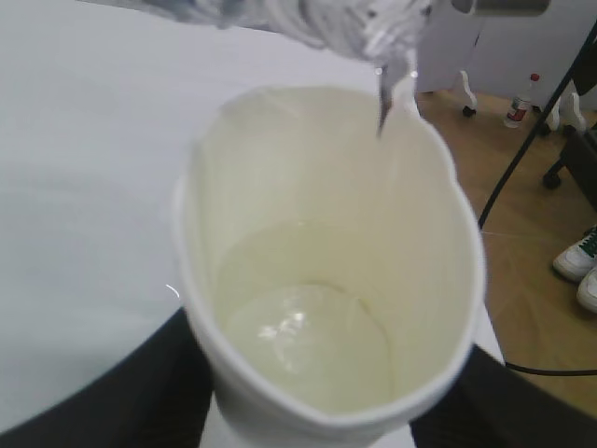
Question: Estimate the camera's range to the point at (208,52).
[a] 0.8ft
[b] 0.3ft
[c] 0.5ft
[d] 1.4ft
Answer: [d] 1.4ft

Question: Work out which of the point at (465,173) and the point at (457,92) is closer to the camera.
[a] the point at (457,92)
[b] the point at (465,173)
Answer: [b] the point at (465,173)

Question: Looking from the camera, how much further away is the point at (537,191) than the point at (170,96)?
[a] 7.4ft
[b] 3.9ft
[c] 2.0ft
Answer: [b] 3.9ft

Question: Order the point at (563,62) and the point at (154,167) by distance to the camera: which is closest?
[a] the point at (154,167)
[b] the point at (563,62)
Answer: [a] the point at (154,167)

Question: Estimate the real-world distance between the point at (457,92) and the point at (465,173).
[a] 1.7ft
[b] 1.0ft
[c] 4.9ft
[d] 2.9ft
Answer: [a] 1.7ft

